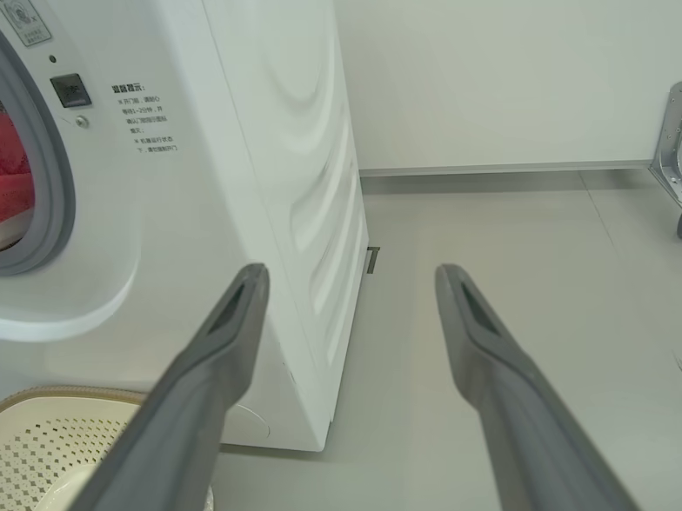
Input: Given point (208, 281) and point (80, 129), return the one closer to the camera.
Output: point (80, 129)
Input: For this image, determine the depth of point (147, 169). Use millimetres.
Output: 287
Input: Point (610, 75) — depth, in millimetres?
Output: 761
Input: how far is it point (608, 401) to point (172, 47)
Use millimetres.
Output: 607
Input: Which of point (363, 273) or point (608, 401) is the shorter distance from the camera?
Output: point (608, 401)
